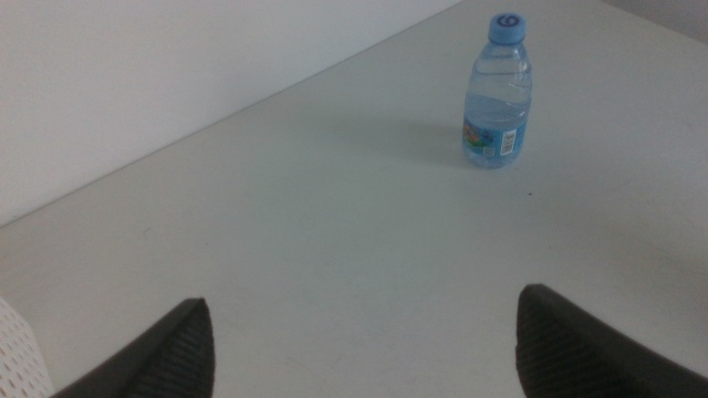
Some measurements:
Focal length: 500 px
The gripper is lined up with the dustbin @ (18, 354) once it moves 0.27 m to the left and 0.19 m down.
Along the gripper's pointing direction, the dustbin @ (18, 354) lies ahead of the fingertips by 0.23 m.
